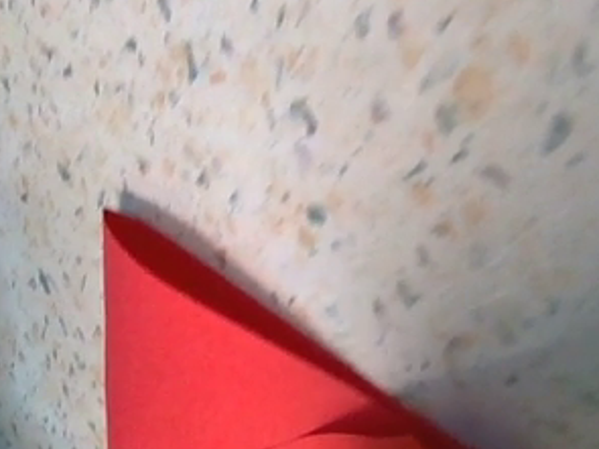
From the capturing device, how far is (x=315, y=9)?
83mm

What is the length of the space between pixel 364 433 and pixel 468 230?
0.028m

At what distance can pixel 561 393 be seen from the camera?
0.068m

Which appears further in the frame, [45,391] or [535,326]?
[45,391]

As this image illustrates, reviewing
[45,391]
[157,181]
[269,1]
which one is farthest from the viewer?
[45,391]

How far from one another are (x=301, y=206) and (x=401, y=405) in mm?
25

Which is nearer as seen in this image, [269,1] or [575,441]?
[575,441]

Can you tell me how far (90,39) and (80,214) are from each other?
3.0 centimetres

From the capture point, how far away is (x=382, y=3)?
76mm

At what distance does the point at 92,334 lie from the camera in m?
0.142

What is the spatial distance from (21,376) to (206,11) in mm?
108

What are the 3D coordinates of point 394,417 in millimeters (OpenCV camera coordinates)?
(10, 21, 84)

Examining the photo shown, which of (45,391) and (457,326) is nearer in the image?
(457,326)

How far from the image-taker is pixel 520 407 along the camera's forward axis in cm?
7.2

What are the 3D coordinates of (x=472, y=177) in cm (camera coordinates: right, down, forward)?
(1.6, -0.4, 7.1)

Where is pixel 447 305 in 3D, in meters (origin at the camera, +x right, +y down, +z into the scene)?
(0.014, 0.008, 0.076)

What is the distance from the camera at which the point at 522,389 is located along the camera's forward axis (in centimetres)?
7.1

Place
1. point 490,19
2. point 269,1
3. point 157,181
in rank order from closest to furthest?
point 490,19 → point 269,1 → point 157,181

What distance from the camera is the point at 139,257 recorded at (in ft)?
0.379

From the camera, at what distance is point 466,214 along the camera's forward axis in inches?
2.86

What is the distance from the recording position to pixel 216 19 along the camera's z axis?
0.097m
